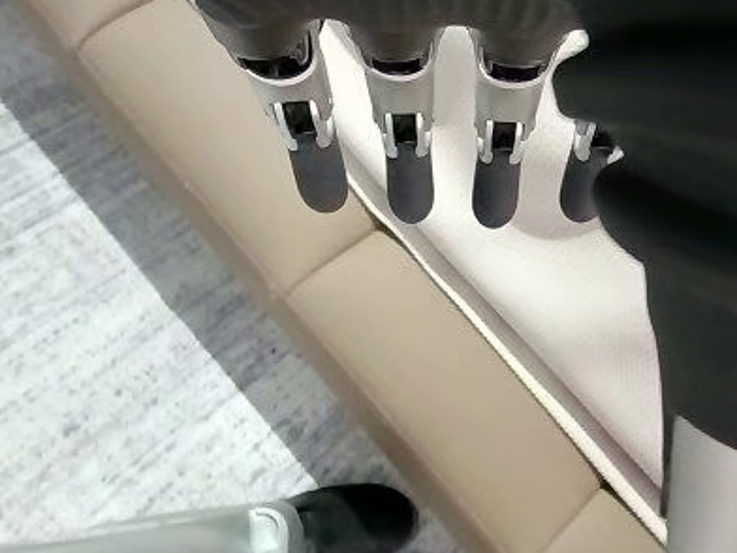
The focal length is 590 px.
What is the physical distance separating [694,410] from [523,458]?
1.147 feet

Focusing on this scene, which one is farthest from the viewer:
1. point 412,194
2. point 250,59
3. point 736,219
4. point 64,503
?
point 64,503

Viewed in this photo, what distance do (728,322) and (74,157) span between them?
70.4cm

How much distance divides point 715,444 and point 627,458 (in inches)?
12.83

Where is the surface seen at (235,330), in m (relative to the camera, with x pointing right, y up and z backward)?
(-0.126, -0.053, -0.584)

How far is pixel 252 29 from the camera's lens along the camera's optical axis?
12.8 cm

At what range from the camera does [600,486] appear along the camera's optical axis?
39.2 centimetres

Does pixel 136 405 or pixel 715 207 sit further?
pixel 136 405

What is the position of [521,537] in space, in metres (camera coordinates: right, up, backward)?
(0.109, -0.187, -0.397)

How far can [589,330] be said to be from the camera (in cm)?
34.3

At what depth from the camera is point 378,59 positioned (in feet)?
0.508

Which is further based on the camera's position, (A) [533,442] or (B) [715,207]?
(A) [533,442]

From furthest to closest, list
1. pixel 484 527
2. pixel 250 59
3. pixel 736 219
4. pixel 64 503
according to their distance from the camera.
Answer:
pixel 64 503
pixel 484 527
pixel 250 59
pixel 736 219

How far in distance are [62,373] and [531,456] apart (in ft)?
1.486

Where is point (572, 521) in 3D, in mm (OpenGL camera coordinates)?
(145, -175, -392)

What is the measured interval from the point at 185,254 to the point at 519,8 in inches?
22.26

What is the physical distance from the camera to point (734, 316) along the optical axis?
6.2 centimetres

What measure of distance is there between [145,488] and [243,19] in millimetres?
541

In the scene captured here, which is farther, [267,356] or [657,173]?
[267,356]

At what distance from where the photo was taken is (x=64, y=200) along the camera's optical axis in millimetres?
655

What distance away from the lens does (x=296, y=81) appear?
156mm

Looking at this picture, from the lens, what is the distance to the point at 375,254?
45.8 centimetres

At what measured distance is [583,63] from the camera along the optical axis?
0.229 ft
